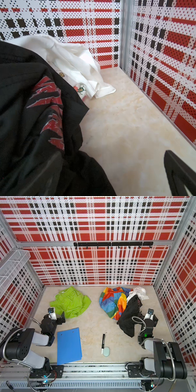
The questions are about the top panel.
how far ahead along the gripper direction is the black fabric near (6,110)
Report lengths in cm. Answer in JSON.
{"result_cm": 2.0}
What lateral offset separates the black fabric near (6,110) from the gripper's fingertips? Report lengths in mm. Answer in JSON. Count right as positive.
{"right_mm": -93}
